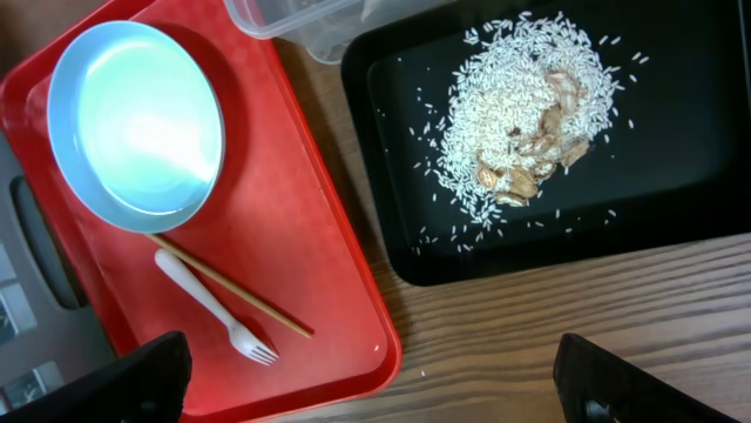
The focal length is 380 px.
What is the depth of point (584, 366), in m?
0.08
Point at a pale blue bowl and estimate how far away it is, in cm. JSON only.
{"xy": [134, 115], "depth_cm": 35.0}
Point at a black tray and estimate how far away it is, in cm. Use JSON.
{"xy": [665, 176], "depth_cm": 26.6}
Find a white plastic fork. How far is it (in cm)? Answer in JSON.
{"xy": [243, 340], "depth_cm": 36.6}
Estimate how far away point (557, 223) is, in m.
0.29
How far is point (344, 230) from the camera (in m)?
0.33
